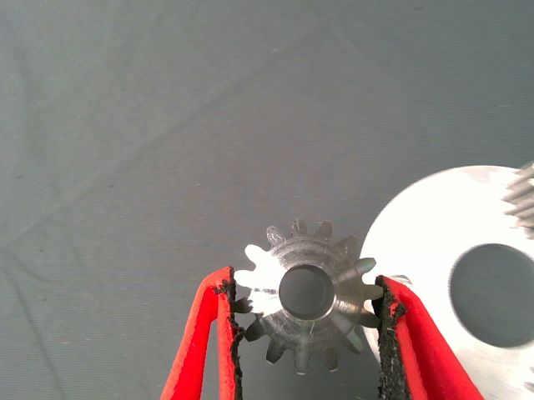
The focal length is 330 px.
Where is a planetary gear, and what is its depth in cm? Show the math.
Position in the image: (309, 295)
Opposite edges: (242, 299), (382, 292)
Apparent span = sqrt((382 - 242)^2 + (299 - 292)^2) = 140 px
Physical span ≈ 3.8 cm
Depth = focal length * physical span / apparent span = 330 * 3.8 / 140 = 9.0 cm
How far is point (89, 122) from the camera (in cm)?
21.7
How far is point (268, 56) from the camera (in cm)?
21.3
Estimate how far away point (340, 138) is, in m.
0.194
